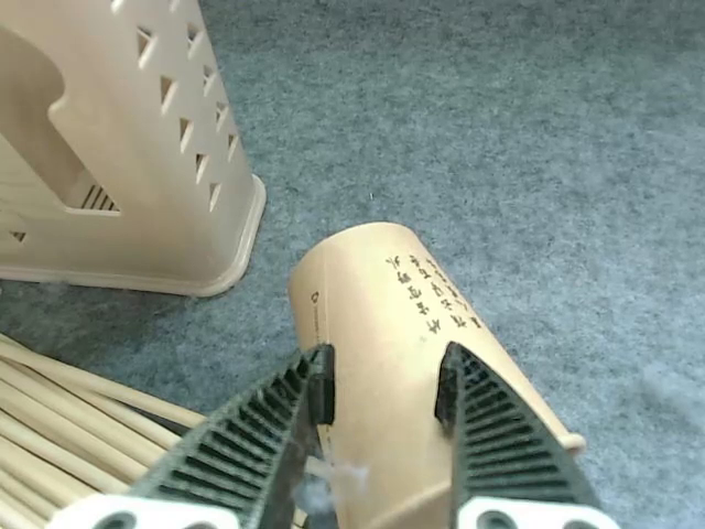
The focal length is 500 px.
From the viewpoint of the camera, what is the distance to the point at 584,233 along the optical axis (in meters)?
0.231

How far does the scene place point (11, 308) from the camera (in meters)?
0.223

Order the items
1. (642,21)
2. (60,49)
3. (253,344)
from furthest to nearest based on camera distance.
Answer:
(642,21) > (253,344) > (60,49)

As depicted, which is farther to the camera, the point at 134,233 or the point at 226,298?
the point at 226,298

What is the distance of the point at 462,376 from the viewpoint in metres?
0.110

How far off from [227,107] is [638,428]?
200 mm

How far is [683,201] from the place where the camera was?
239 millimetres

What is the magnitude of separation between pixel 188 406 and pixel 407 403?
0.362 feet

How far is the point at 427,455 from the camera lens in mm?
112

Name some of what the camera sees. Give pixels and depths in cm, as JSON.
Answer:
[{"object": "cup", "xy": [408, 319], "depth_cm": 14.2}]

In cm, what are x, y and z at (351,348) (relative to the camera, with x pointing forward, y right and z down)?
(14.1, -0.4, 2.4)

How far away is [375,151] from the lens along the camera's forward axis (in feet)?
0.870

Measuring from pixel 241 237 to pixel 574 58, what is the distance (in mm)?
225

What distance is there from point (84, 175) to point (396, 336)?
12.7cm

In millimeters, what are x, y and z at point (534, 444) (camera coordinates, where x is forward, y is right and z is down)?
(89, 30, 32)

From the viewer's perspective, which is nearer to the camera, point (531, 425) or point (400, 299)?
point (531, 425)

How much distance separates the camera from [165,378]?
0.202m

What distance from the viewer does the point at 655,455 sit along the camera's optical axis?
0.584 feet
